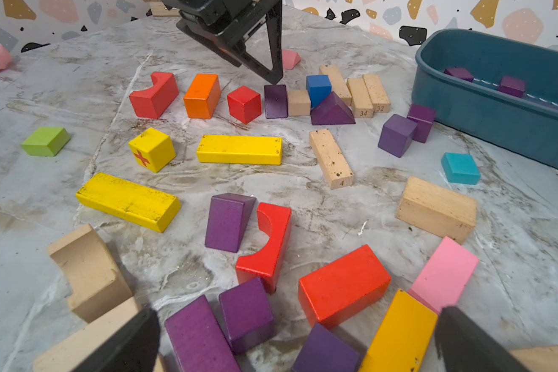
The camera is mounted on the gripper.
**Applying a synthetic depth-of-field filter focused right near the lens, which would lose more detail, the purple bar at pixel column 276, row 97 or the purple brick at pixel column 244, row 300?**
the purple bar

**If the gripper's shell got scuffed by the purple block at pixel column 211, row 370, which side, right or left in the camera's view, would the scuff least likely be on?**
right

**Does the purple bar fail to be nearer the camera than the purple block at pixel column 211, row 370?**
yes

